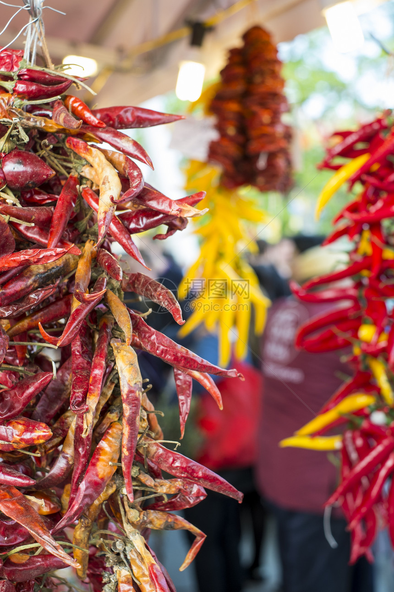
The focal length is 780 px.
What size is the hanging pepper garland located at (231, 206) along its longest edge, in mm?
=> about 474 millimetres
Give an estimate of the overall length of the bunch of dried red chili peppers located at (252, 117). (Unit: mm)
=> about 219 millimetres
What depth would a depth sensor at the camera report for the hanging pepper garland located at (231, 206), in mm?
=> about 1171 millimetres
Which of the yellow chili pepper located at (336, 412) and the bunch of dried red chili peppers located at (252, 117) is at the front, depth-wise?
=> the yellow chili pepper
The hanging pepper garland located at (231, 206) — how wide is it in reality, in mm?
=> about 144 millimetres
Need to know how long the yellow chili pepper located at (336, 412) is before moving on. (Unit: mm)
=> about 99 millimetres
